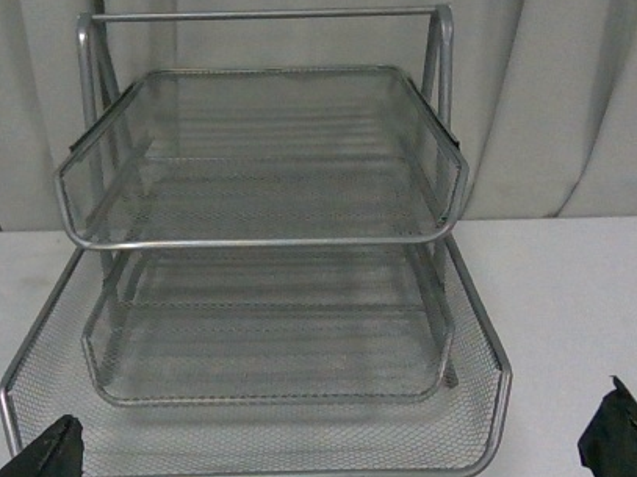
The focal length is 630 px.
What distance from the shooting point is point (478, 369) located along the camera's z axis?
32.1 centimetres

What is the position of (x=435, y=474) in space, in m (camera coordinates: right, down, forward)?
(0.054, 0.110, 0.288)

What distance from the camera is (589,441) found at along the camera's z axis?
107 mm

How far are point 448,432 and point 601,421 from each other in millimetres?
221

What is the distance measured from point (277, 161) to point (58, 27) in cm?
26.0

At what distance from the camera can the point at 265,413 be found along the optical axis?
0.455 meters

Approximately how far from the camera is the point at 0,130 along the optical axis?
65.5cm

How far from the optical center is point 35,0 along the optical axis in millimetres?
585

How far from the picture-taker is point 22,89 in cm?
63.7

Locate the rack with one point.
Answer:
[262,207]

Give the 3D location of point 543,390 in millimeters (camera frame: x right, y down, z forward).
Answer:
(178, 121, 503)

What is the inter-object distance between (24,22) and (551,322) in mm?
580

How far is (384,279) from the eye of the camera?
635 mm

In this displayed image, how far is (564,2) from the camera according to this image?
62.9 centimetres

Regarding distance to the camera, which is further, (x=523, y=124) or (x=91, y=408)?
(x=523, y=124)

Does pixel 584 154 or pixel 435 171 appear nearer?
pixel 435 171

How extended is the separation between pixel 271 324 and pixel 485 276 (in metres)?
0.235

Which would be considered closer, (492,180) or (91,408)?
(91,408)
